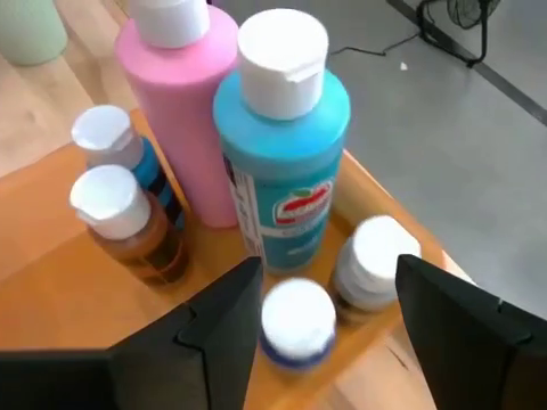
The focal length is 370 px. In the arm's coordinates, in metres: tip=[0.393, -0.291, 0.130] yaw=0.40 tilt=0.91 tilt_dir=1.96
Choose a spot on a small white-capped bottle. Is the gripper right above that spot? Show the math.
Small white-capped bottle: pixel (296, 322)
Going straight down, the gripper lands at: (328, 299)
Offset right in the image ~ -0.011 m
Offset up in the image ~ -0.008 m
Image right, in the arm's axes = (cos(yaw), sin(yaw)) = (cos(0.40), sin(0.40)) = (0.921, 0.389)
Image up, in the arm's axes = (-sin(yaw), cos(yaw)) = (-0.389, 0.921)
Move = offset right * image right + offset up * image up = -0.011 * (0.921, 0.389) + (-0.008) * (-0.389, 0.921) = (-0.007, -0.012) m
New position = tip + move = (0.393, -0.291) + (-0.007, -0.012) = (0.386, -0.303) m
Length of the move = sqrt((-0.007)**2 + (-0.012)**2) = 0.014 m
Lined up (within 0.02 m)? 0.014 < 0.02, so yes
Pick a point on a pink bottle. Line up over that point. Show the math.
Pink bottle: pixel (186, 103)
Going straight down, the gripper lands at: (328, 299)
Offset right in the image ~ -0.055 m
Offset up in the image ~ 0.067 m
Image right, in the arm's axes = (cos(yaw), sin(yaw)) = (cos(0.40), sin(0.40)) = (0.921, 0.389)
Image up, in the arm's axes = (-sin(yaw), cos(yaw)) = (-0.389, 0.921)
Move = offset right * image right + offset up * image up = -0.055 * (0.921, 0.389) + 0.067 * (-0.389, 0.921) = (-0.077, 0.040) m
New position = tip + move = (0.393, -0.291) + (-0.077, 0.040) = (0.316, -0.251) m
Length of the move = sqrt((-0.077)**2 + 0.040**2) = 0.087 m
Lined up before the move (within 0.02 m)? 0.087 >= 0.02, so no
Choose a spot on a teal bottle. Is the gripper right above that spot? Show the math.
Teal bottle: pixel (285, 148)
Going straight down, the gripper lands at: (328, 299)
Offset right in the image ~ -0.016 m
Offset up in the image ~ 0.038 m
Image right, in the arm's axes = (cos(yaw), sin(yaw)) = (cos(0.40), sin(0.40)) = (0.921, 0.389)
Image up, in the arm's axes = (-sin(yaw), cos(yaw)) = (-0.389, 0.921)
Move = offset right * image right + offset up * image up = -0.016 * (0.921, 0.389) + 0.038 * (-0.389, 0.921) = (-0.030, 0.029) m
New position = tip + move = (0.393, -0.291) + (-0.030, 0.029) = (0.363, -0.262) m
Length of the move = sqrt((-0.030)**2 + 0.029**2) = 0.042 m
Lined up (within 0.02 m)? 0.042 >= 0.02, so no
